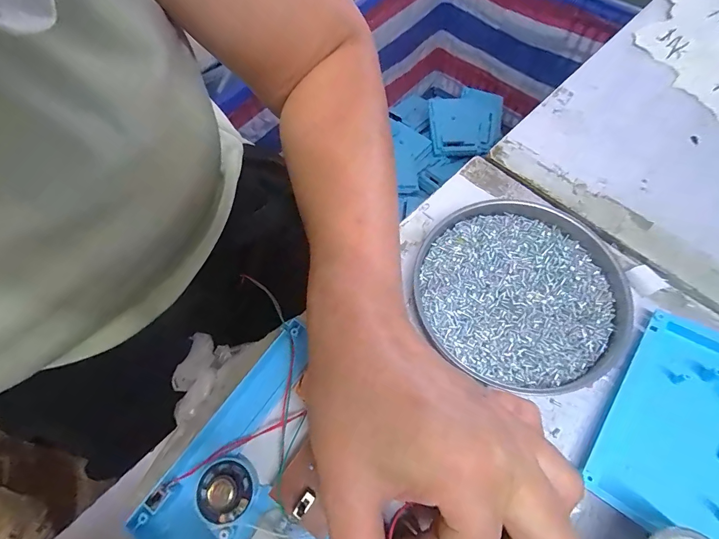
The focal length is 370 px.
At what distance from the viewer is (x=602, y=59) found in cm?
35.6

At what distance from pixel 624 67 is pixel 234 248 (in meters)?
0.41

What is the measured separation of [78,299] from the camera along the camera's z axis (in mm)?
201

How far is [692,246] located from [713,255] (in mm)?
15

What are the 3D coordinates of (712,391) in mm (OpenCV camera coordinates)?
(218, 75, 229)

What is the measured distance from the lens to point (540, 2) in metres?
0.85

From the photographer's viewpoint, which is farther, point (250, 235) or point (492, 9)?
point (492, 9)

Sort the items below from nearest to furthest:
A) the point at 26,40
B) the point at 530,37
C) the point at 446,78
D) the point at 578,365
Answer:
the point at 26,40, the point at 578,365, the point at 530,37, the point at 446,78

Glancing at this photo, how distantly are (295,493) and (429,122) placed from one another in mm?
1000

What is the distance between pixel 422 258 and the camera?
274 millimetres

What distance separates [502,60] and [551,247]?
964 mm

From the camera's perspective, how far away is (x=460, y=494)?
12.5cm

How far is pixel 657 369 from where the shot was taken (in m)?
0.24

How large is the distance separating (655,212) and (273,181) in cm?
34.7

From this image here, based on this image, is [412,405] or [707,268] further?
[707,268]

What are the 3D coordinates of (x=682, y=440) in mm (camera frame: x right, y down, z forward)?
(194, 103, 223)

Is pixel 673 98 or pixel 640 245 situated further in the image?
pixel 673 98

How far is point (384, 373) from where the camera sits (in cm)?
15.1

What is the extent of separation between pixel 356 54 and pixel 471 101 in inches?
35.55

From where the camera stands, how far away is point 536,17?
879 mm

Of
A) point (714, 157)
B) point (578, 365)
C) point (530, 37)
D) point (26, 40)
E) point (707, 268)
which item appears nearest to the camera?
point (26, 40)

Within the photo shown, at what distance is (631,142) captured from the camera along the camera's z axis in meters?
0.31

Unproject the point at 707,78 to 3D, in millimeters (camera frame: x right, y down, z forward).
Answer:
(317, -173, 338)
